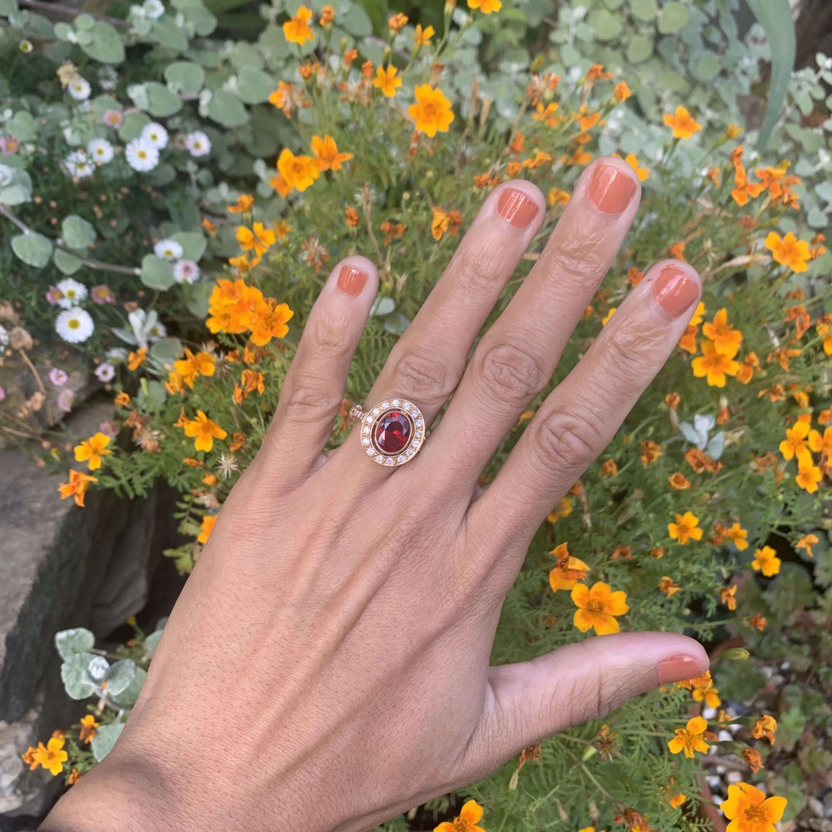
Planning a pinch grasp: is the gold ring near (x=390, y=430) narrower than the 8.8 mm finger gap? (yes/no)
no

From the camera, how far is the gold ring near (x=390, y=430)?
251 mm

